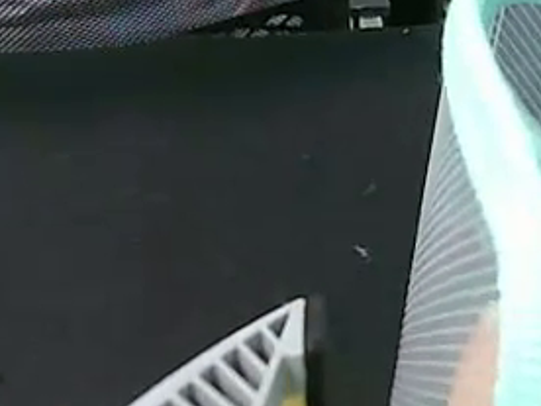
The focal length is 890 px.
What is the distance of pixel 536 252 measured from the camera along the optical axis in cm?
8.9

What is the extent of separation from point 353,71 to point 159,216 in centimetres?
14.1

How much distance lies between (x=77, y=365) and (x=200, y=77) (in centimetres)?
19.1

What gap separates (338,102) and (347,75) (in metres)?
0.025

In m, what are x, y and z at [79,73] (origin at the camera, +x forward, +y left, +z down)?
(0.503, 0.105, -0.071)

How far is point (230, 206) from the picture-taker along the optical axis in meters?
0.414

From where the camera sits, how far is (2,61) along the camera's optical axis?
20.36 inches

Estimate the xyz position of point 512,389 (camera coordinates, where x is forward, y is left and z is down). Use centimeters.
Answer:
(8.5, -2.3, 1.8)

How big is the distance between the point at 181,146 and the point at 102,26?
0.297m

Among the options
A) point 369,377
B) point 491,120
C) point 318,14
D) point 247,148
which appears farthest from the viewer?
point 318,14

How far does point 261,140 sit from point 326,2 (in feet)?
0.854

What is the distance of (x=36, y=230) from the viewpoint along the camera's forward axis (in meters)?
0.416

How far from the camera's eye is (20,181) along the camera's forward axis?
0.442 m

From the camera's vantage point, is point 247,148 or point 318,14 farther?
point 318,14

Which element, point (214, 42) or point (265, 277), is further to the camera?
point (214, 42)

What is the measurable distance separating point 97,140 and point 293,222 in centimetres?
11.9

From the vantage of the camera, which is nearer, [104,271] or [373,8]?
[104,271]

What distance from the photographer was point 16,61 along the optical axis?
0.516m

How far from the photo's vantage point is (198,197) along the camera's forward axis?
0.421 metres

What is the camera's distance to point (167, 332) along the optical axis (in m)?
0.363

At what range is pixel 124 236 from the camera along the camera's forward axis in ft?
1.334

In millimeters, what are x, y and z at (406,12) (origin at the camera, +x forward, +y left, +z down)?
(1610, -249, -349)

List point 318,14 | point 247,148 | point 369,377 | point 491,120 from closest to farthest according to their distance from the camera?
point 491,120 < point 369,377 < point 247,148 < point 318,14
